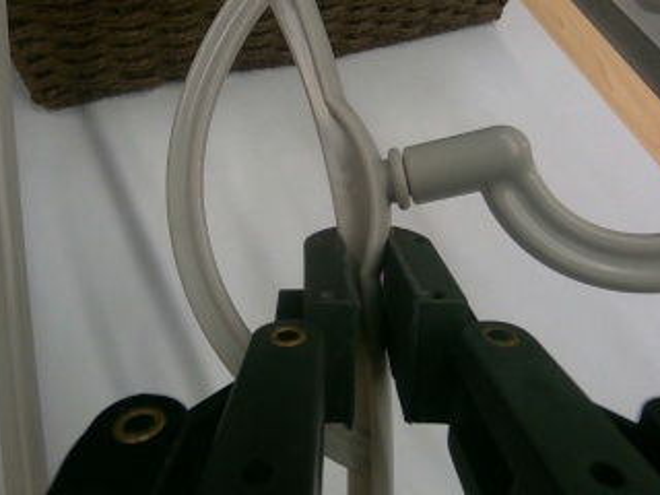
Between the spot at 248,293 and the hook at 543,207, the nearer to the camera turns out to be the hook at 543,207.
